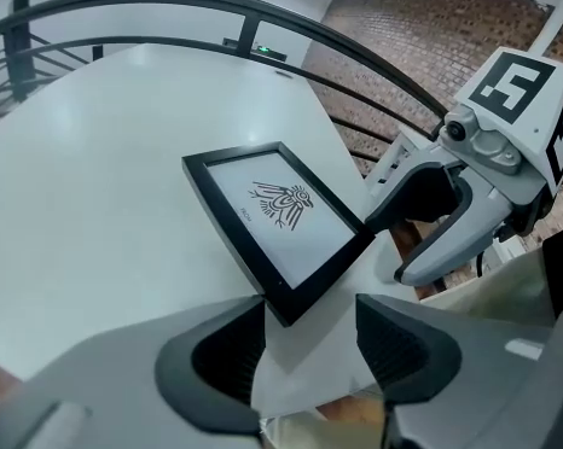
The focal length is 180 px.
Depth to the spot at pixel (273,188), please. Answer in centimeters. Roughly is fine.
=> 17 centimeters
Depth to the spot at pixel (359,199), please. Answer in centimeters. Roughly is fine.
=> 23 centimeters
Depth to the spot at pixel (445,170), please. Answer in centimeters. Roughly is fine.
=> 11 centimeters
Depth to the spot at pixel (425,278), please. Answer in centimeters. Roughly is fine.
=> 9 centimeters
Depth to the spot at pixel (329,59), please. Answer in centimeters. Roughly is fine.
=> 299 centimeters
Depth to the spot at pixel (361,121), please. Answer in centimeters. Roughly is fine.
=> 215 centimeters
